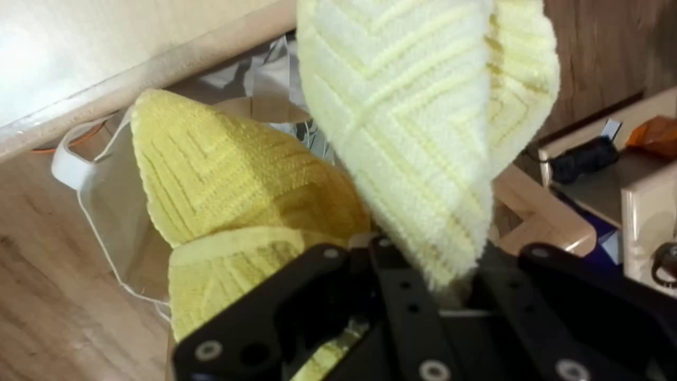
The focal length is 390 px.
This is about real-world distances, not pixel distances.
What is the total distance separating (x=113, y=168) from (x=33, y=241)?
106.0 cm

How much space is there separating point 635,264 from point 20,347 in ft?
6.249

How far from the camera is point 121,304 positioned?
1.290 meters

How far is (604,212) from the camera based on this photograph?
1145mm

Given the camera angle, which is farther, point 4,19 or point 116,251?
point 116,251

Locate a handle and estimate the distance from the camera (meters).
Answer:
[73,171], 0.306 meters

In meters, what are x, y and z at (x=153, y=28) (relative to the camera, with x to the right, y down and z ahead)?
(-0.150, -0.130, 0.311)

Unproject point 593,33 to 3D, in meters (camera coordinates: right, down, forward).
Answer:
(0.807, -0.504, 1.240)

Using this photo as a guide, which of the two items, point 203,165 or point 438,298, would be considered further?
point 203,165

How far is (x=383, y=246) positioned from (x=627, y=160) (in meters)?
1.445

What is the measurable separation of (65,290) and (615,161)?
71.10 inches

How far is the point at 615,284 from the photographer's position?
105 millimetres

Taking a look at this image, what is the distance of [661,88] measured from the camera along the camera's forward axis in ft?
4.567

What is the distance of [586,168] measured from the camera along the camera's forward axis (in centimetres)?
125.0

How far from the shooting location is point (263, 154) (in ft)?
0.547

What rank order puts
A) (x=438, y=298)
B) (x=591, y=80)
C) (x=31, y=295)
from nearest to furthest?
(x=438, y=298) < (x=31, y=295) < (x=591, y=80)

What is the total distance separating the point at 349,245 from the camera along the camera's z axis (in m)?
0.137

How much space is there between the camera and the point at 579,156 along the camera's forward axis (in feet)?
4.041
